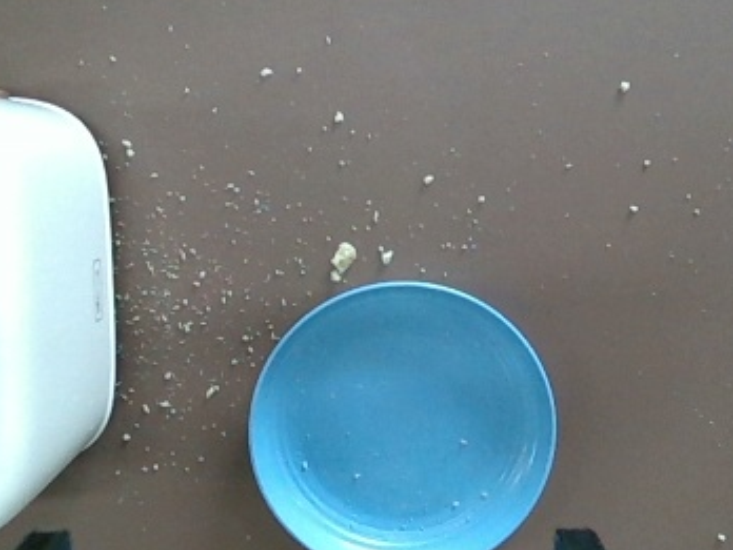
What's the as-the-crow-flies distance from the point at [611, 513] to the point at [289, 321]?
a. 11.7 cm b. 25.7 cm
b.

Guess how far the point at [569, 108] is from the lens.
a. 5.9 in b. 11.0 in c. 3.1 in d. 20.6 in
d.

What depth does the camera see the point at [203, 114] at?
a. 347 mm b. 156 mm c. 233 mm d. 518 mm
d.

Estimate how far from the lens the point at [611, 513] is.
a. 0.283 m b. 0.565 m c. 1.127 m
b.

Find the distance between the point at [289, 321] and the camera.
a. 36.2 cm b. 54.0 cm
b.

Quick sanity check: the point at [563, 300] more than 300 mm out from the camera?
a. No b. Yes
b.

